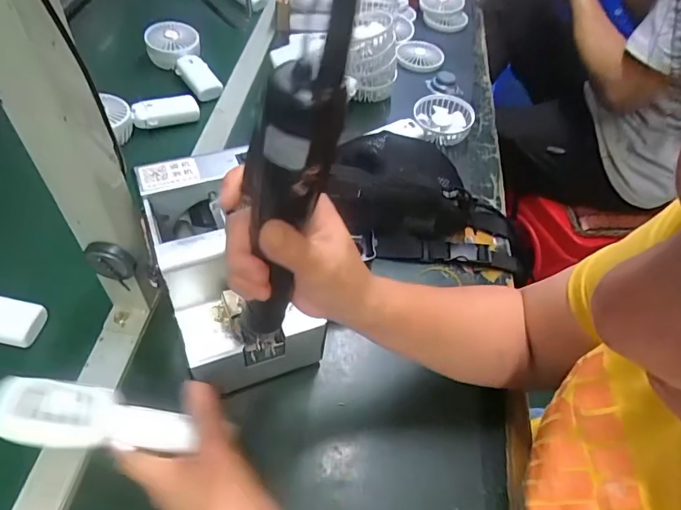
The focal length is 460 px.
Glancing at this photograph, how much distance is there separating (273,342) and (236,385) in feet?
0.253

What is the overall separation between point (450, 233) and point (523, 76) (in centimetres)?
71.6

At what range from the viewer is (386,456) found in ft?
1.423

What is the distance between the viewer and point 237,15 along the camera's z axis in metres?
0.912

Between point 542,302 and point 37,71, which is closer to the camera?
point 37,71

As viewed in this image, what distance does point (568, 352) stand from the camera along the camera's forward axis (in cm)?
41.5

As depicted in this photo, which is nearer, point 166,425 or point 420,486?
point 166,425

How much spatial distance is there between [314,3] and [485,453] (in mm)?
715

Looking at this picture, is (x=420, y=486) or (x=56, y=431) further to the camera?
(x=420, y=486)

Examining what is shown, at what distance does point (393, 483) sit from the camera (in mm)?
424

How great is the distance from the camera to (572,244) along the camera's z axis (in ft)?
3.033

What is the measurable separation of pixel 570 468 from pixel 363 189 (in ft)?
1.124

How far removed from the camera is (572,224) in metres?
0.911

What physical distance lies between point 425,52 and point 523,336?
583mm

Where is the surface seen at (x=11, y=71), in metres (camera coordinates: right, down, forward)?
(-0.199, -0.110, 0.274)

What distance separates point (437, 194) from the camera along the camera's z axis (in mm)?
536

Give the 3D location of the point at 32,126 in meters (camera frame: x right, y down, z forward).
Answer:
(-0.208, -0.086, 0.306)

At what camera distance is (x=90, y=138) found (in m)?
0.335

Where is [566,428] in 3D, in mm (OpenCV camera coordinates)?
(146, 113, 299)

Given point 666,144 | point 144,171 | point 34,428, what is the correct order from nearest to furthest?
point 34,428 < point 144,171 < point 666,144

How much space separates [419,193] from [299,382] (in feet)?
0.813

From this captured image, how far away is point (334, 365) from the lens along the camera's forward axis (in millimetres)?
469

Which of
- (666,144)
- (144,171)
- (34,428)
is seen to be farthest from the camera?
(666,144)
